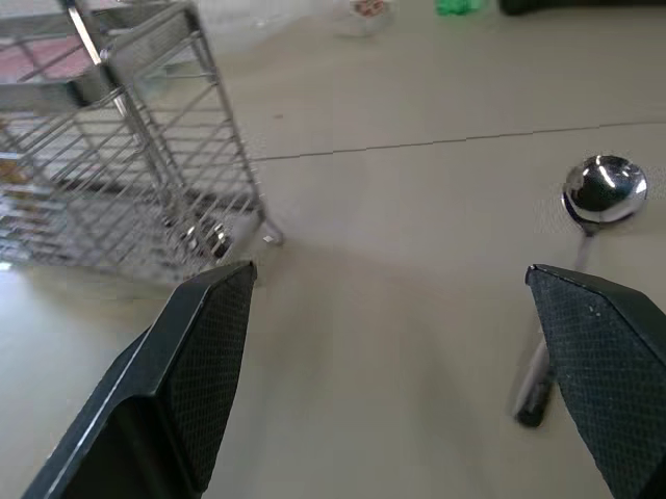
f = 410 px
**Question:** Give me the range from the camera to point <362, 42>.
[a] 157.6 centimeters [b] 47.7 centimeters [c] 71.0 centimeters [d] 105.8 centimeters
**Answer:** b

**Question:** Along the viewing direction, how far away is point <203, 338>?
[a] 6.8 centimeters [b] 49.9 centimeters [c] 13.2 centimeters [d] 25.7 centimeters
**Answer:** a

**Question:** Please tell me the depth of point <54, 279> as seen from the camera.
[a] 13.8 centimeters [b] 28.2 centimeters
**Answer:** b

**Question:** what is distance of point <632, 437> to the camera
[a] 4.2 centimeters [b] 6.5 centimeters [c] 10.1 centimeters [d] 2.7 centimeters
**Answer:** b

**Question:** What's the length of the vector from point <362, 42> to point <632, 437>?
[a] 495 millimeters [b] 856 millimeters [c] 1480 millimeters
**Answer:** a

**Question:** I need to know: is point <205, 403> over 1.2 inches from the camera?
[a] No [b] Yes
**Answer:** b

